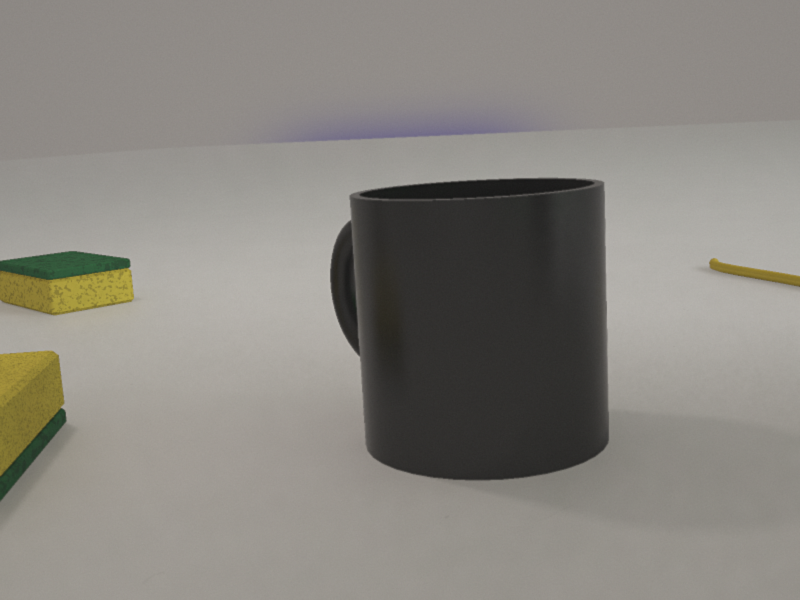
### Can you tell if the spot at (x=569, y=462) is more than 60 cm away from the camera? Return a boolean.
false

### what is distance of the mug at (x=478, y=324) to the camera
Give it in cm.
Looking through the camera, the mug at (x=478, y=324) is about 28.4 cm away.

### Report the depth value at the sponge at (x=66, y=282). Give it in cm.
In camera coordinates, the sponge at (x=66, y=282) has a depth of 60.3 cm.

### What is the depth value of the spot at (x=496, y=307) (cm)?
The spot at (x=496, y=307) sits 28.2 cm from the camera.

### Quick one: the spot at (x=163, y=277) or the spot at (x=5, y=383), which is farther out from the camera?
From the camera's viewpoint, the farther of the spot at (x=5, y=383) and the spot at (x=163, y=277) is the spot at (x=163, y=277).

